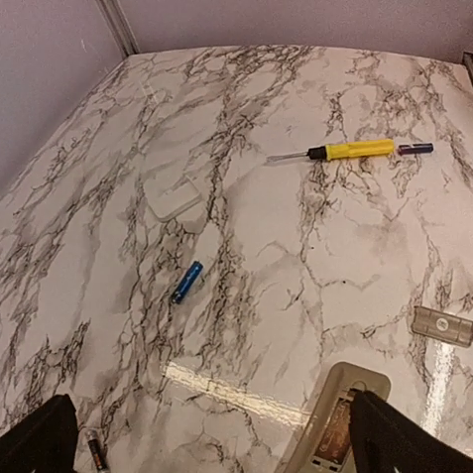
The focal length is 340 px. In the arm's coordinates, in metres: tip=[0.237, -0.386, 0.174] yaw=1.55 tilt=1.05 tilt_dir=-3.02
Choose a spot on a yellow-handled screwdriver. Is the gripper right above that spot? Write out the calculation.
Yellow-handled screwdriver: at (385, 146)
Where the gripper would land: (266, 434)
Gap right in the picture ≈ 0.164 m
Gap up in the picture ≈ 0.267 m
Picture right, in the arm's axes = (cos(yaw), sin(yaw)) = (cos(1.55), sin(1.55)) = (0.021, 1.000)
Picture up, in the arm's axes = (-sin(yaw), cos(yaw)) = (-1.000, 0.021)
Move = gap right × picture right + gap up × picture up = 0.164 × (0.021, 1.000) + 0.267 × (-1.000, 0.021) = (-0.264, 0.170) m
Goal = tip + move = (0.237, -0.386) + (-0.264, 0.170) = (-0.027, -0.216) m
Distance to move = √((-0.264)² + 0.170²) = 0.314 m
Lined up (within 0.02 m)? 0.314 ≥ 0.02, so no
